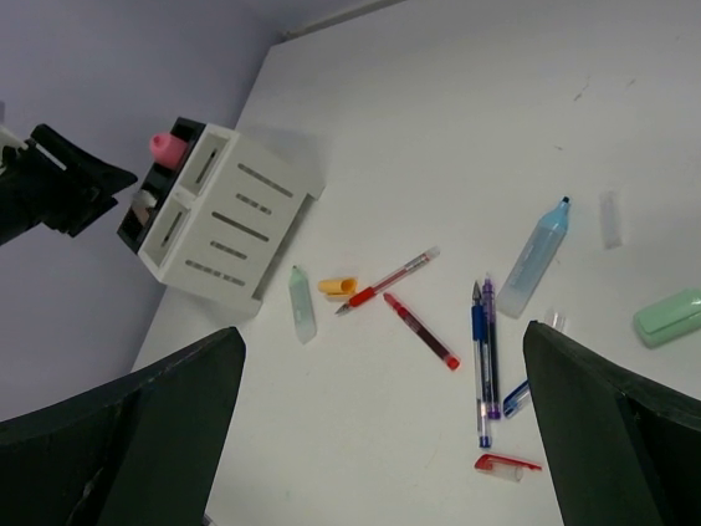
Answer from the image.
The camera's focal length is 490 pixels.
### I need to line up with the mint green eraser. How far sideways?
181 mm right

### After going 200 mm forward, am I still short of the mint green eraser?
no

